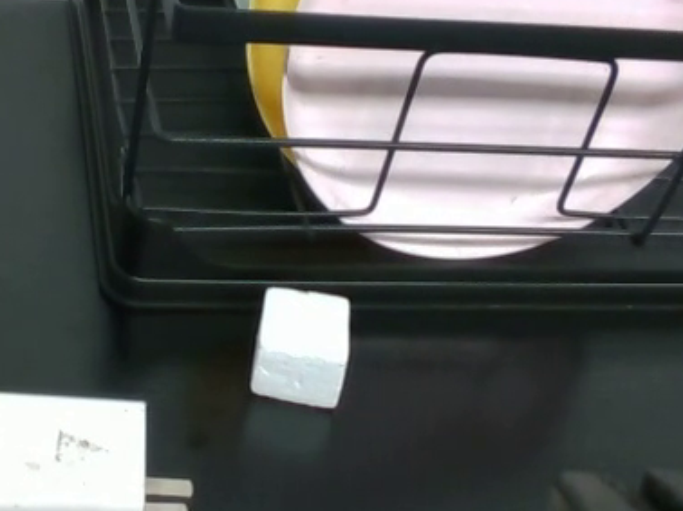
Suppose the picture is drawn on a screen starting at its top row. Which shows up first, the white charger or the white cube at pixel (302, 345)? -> the white cube
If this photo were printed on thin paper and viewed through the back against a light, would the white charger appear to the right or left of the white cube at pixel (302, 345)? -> right
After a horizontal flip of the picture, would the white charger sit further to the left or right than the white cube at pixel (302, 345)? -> right
